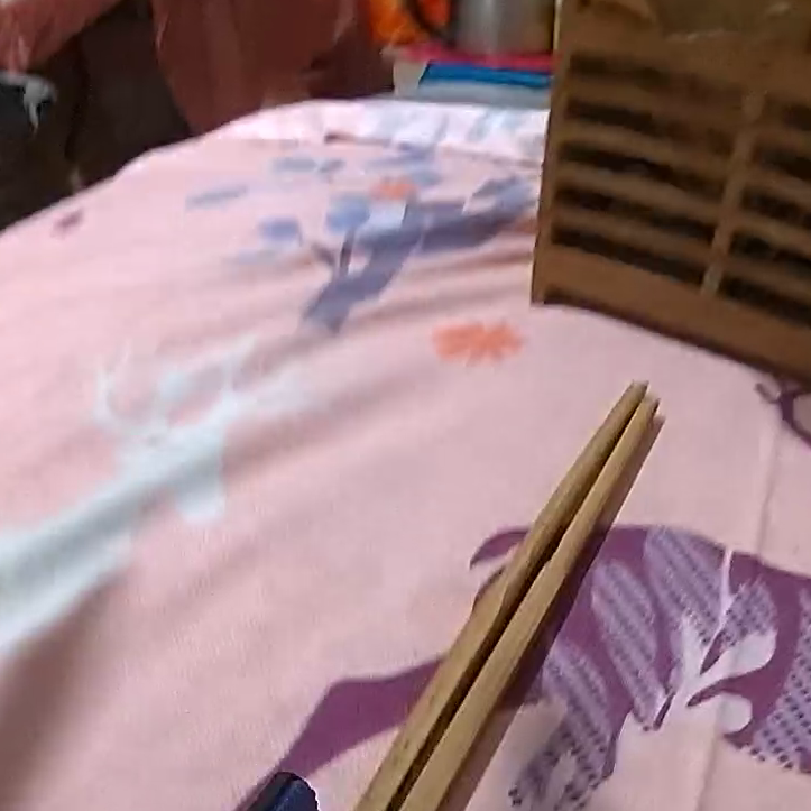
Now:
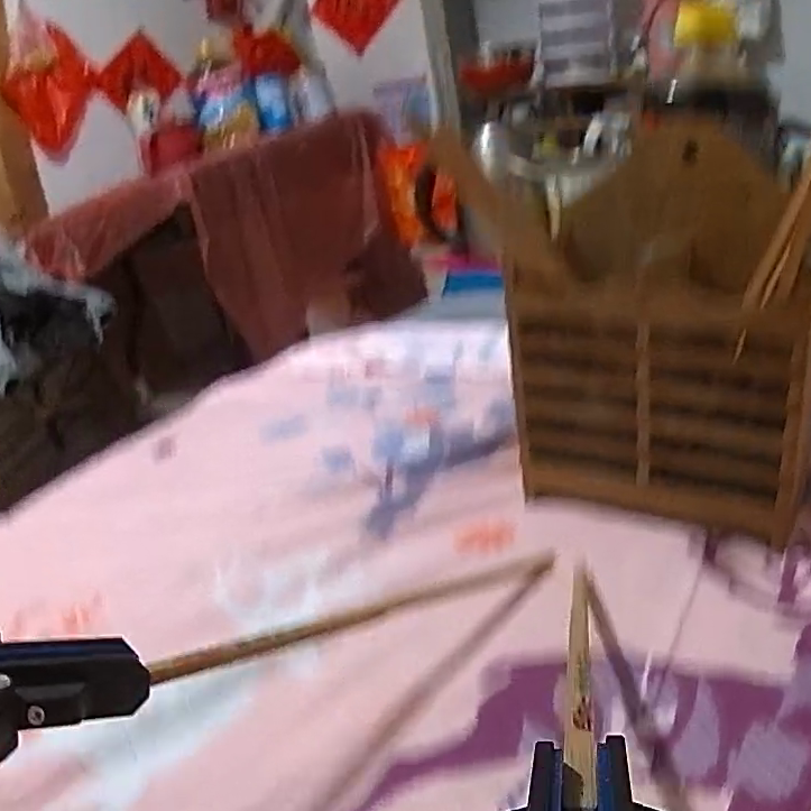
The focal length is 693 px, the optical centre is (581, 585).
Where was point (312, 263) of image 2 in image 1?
[275, 55]
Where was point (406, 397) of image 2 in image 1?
[374, 168]
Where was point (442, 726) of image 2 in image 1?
[414, 620]
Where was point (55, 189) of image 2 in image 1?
out of view
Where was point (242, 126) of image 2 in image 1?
out of view
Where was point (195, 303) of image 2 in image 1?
[144, 94]
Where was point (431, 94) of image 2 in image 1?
out of view
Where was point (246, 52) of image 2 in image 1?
out of view
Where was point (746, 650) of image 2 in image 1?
out of view
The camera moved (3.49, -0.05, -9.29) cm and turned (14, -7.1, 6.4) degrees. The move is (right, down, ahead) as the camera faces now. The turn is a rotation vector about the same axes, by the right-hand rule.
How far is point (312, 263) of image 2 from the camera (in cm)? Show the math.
Same point in image 1: (275, 55)
Lens distortion: too large to triangulate
Depth by eye ≈ 171.7 cm
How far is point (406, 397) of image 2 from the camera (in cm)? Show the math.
Same point in image 1: (374, 168)
Lens distortion: too large to triangulate
Depth by eye ≈ 50.7 cm
